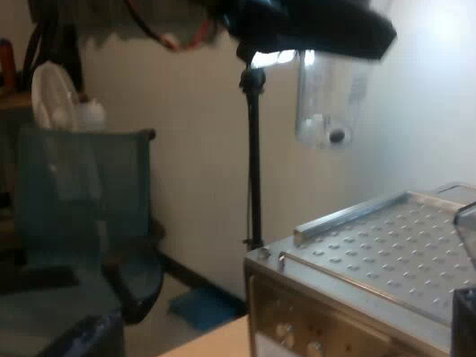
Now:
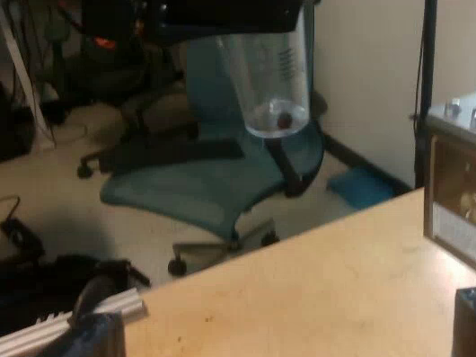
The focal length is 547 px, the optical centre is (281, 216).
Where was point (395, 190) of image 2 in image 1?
[237, 309]
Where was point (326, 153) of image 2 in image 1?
[166, 275]
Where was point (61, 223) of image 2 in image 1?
out of view
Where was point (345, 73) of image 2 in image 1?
[183, 198]
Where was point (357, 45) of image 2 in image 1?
[194, 174]
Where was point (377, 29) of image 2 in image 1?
[211, 160]
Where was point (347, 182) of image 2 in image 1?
[188, 303]
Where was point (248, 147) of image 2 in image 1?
[83, 274]
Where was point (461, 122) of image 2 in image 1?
[270, 264]
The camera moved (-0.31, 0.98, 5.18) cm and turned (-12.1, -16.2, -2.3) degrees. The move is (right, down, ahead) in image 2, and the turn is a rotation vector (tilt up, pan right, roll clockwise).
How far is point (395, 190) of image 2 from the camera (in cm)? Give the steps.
Match in image 1: (237, 309)
Lens distortion: small
With the camera's turn undone = (237, 309) rotated by (12.1, 16.2, 2.3) degrees = (392, 194)
Shift in y = 194 - 190 = 4 px, too small to triangulate
Estimated depth: about 228.6 cm
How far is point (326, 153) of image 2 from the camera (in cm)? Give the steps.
Match in image 1: (166, 275)
Lens distortion: small
With the camera's turn undone = (166, 275) rotated by (12.1, 16.2, 2.3) degrees = (323, 157)
Shift in y = 157 - 153 = 4 px, too small to triangulate
Estimated depth: about 272.0 cm
